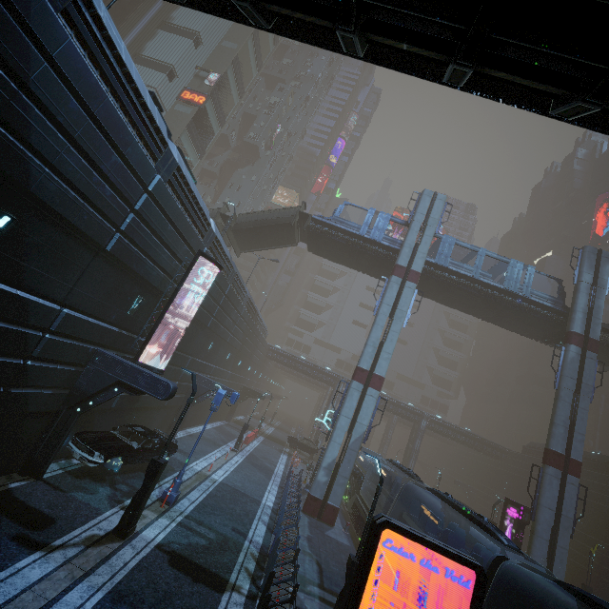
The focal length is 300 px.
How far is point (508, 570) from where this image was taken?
322 inches

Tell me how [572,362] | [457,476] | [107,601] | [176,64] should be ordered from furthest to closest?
[457,476] > [176,64] > [572,362] > [107,601]

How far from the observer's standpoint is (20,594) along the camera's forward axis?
6965 mm

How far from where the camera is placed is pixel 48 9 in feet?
22.2

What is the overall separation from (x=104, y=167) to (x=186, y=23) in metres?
41.1

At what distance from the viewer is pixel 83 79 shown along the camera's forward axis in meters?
7.99

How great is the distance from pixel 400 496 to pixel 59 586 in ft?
46.8

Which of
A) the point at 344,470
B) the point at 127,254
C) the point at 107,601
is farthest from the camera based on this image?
the point at 344,470

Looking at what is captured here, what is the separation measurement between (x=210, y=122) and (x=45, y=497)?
43.5 metres

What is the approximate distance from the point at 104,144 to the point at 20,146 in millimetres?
2339

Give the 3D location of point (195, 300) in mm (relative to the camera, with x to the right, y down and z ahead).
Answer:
(-6485, -255, 18125)

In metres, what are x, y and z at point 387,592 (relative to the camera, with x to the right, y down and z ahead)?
(3.52, 12.16, 12.86)

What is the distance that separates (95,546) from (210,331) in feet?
50.9

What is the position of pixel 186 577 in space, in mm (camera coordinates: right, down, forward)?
(-3754, 8708, 9727)

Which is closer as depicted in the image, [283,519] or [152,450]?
[152,450]

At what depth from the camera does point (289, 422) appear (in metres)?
78.8

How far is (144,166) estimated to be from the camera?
11008 millimetres

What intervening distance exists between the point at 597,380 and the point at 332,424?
57.1m

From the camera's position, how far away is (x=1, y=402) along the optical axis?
370 inches

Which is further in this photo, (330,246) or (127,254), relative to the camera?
(330,246)

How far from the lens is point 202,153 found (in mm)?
41250

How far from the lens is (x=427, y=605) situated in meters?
9.88

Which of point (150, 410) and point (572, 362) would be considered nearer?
point (150, 410)
